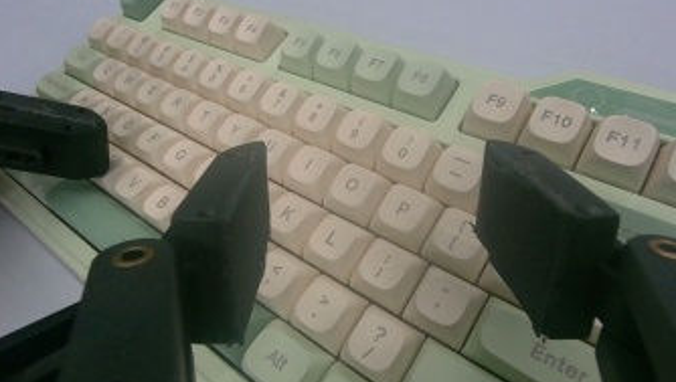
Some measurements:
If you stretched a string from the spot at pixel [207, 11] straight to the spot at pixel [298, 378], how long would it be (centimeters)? I get 17.3 cm.
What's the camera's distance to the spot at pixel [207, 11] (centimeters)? The spot at pixel [207, 11] sits about 21.0 cm away.
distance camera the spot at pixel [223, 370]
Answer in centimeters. 13.0 cm from the camera.
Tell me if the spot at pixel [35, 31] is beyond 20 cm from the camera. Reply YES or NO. YES
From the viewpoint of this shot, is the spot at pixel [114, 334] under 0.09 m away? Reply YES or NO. YES
